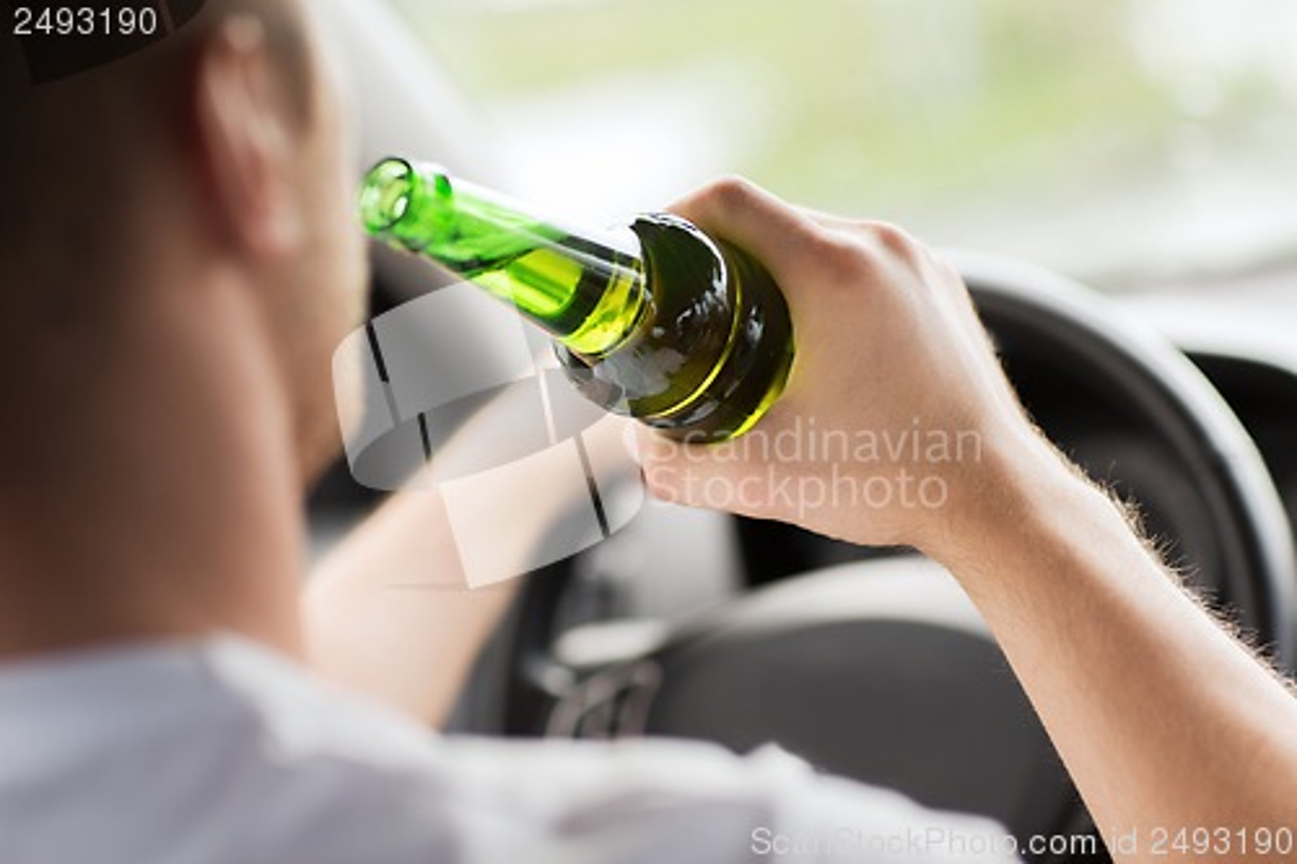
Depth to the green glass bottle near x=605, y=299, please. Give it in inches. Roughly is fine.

30

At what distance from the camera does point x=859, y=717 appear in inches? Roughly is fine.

42

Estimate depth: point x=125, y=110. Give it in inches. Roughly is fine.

26

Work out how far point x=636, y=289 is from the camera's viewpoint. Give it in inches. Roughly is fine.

30

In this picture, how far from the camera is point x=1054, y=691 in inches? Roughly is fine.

30

